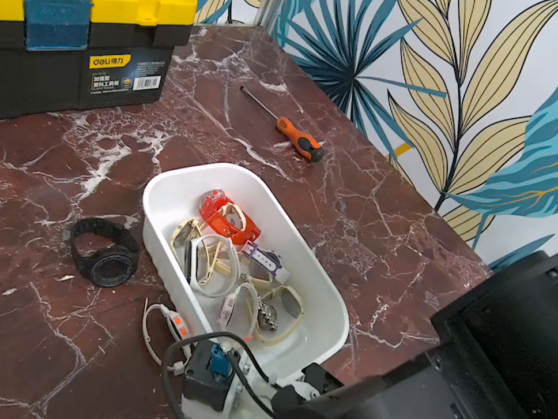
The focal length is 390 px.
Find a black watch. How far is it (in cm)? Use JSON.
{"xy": [107, 267], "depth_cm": 38.0}
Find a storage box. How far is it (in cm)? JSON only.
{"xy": [7, 2], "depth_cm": 36.0}
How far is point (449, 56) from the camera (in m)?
0.69
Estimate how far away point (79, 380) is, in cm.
34.0
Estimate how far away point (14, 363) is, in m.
0.33
